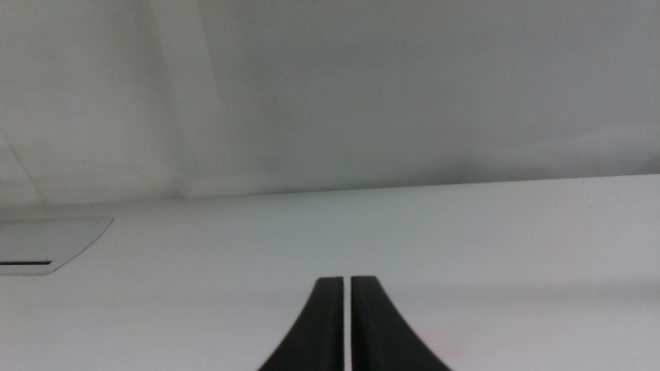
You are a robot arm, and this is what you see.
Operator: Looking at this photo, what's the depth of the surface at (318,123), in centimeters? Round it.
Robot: Its depth is about 58 cm.
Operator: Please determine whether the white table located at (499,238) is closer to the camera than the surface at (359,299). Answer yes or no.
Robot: no
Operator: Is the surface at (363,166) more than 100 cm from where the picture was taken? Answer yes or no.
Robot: no
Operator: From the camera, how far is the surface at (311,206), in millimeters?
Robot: Approximately 581 mm.
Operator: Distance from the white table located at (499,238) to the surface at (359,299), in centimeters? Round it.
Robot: Estimated: 40 cm.
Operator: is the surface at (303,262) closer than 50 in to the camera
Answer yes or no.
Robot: yes
